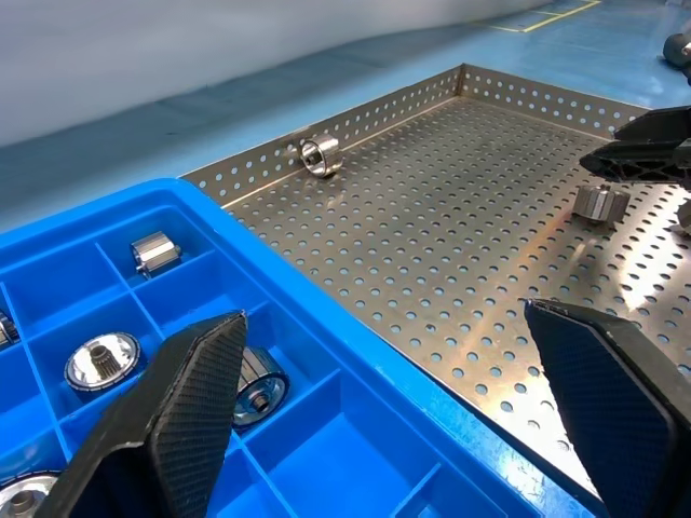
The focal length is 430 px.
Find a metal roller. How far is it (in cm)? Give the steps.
Pixel: (598, 204)
Edges: (596, 220), (606, 185)
Size in pixels = √((606 − 596)² + (220 − 185)²) = 36 px
Actual size ≈ 2.8 cm
Depth = focal length × actual size / size in pixels = 430 × 2.8 / 36 = 33.4 cm
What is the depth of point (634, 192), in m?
0.376
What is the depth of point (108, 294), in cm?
27.0
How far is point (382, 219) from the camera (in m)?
0.337
